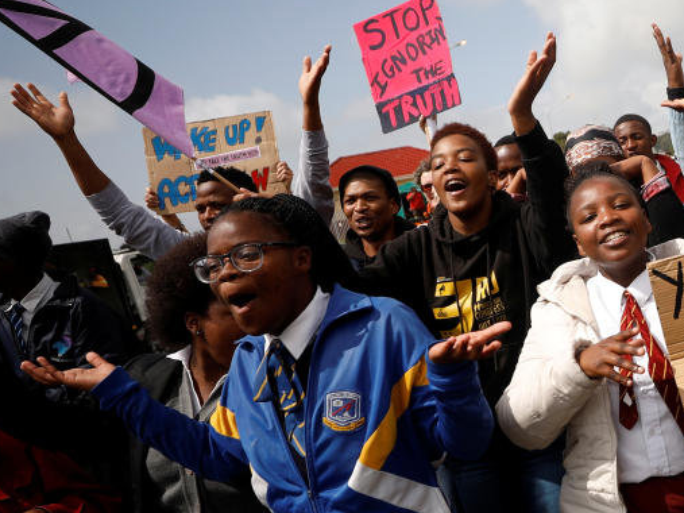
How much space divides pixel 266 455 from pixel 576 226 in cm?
121

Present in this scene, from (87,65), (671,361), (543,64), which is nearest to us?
(671,361)

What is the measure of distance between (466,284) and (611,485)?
1.08m

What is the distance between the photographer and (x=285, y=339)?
7.12 ft

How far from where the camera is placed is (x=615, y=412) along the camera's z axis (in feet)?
6.57

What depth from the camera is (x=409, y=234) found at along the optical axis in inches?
121

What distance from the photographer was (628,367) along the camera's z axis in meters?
1.78

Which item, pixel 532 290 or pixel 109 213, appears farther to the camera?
pixel 109 213

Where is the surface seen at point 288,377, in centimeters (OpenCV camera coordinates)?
(-15, 36, 215)

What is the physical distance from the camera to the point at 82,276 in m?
12.5

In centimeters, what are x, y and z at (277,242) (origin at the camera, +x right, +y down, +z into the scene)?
(-19, -4, 218)

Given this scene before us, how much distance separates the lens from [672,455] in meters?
1.93

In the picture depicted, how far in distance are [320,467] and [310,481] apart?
46mm

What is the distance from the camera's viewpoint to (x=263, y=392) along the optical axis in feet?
7.23

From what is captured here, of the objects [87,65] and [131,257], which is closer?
[87,65]

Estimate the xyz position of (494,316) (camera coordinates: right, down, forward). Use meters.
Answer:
(0.60, 0.24, 2.73)

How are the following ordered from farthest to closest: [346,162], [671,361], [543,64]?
[346,162]
[543,64]
[671,361]

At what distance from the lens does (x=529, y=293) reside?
2.72 m

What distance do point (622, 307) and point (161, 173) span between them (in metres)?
7.10

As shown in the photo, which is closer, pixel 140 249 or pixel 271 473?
pixel 271 473

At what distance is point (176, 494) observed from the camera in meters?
2.66

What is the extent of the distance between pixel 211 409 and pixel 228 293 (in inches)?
28.1

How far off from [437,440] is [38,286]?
250cm
